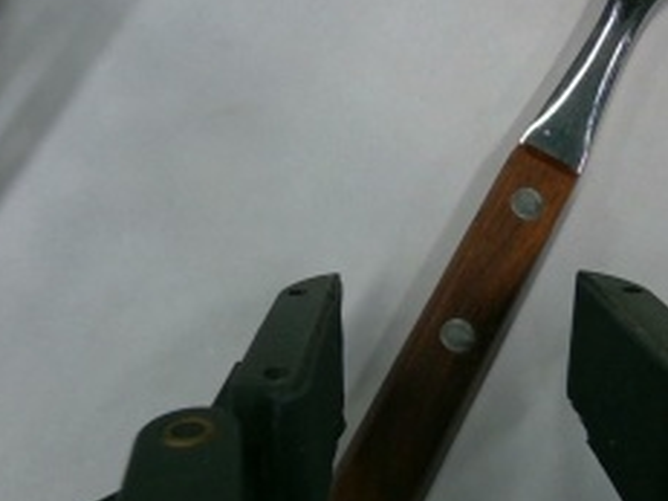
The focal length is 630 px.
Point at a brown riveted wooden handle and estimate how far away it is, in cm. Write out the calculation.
Location: (409, 427)
Edge pixels: (387, 381), (460, 421)
Span in the image = √((460 − 387)² + (421 − 381)²) = 83 px
Physical span ≈ 1.5 cm
Depth = focal length × physical span / span in the image = 630 × 1.5 / 83 = 11.4 cm
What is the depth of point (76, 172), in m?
0.123
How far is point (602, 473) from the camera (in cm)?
11.7
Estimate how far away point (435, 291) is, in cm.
11.4
